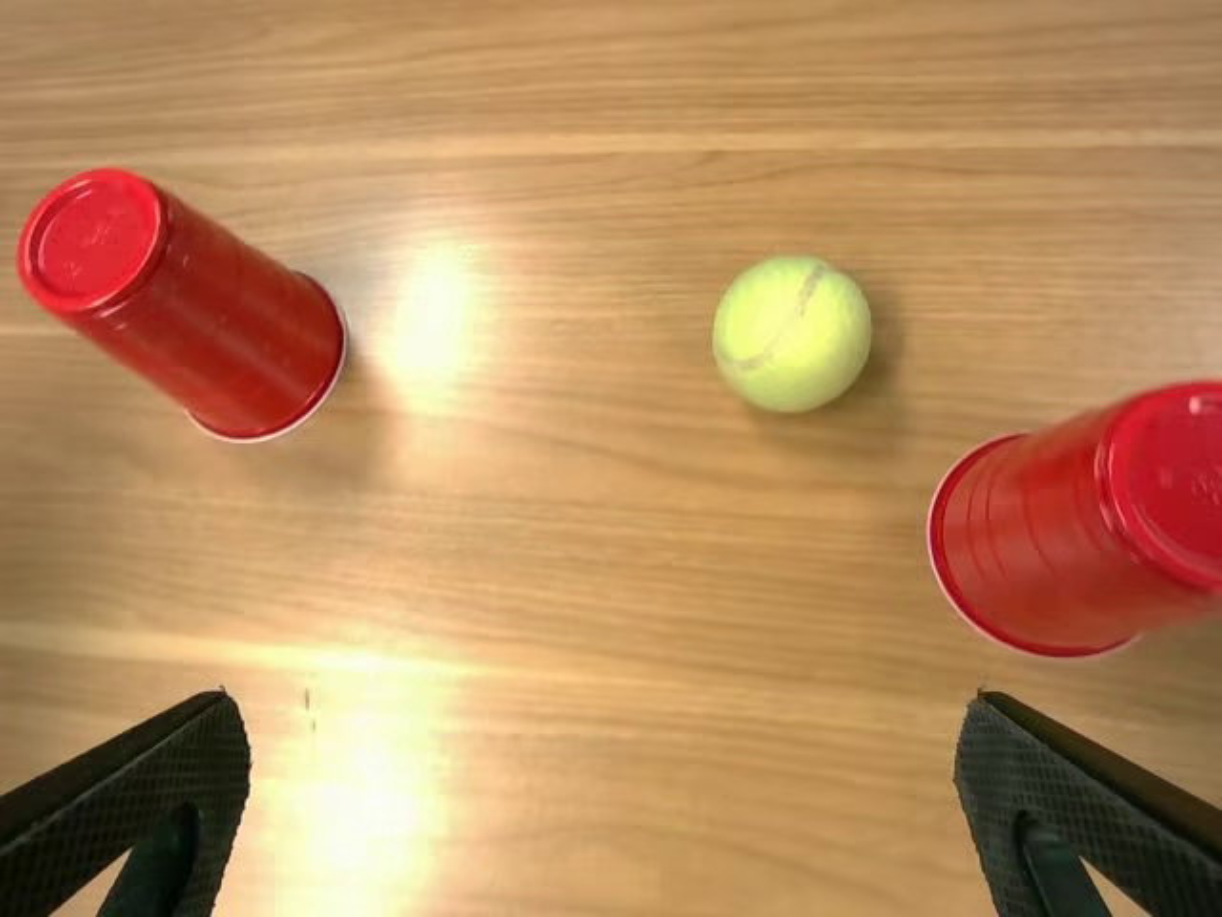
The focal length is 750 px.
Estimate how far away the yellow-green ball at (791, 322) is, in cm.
30.5
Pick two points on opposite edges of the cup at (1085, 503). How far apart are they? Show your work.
Real size ≈ 7.9 cm
Edges: (1061, 424), (1128, 642)
Size in pixels = √((1128 − 1061)² + (642 − 424)²) = 228 px
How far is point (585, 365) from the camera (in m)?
0.361
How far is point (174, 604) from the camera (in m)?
0.361
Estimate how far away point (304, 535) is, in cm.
36.0
